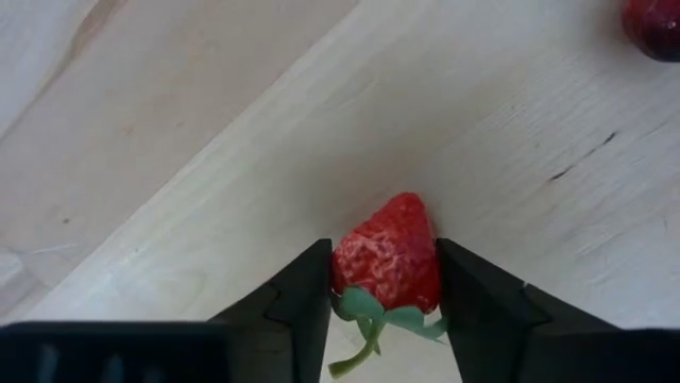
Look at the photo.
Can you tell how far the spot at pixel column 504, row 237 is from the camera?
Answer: 11.9 centimetres.
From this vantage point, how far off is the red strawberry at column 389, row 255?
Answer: 9.5 centimetres.
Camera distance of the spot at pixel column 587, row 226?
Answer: 11.5 centimetres.
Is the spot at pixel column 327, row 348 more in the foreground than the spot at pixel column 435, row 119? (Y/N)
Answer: N.
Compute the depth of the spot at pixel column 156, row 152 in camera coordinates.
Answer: 12.1 centimetres.
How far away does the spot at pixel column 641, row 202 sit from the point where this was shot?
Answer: 11.1 centimetres.
